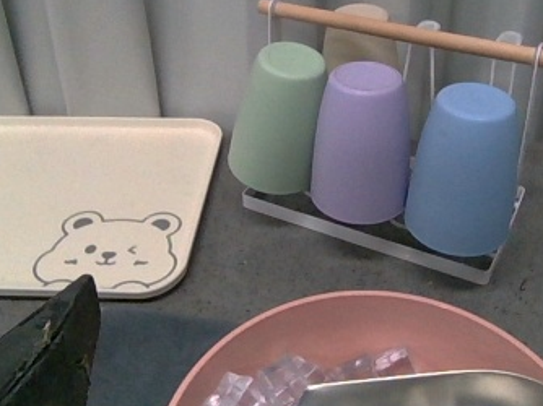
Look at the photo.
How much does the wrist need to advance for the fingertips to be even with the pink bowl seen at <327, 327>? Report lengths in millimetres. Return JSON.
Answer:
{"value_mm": 188}
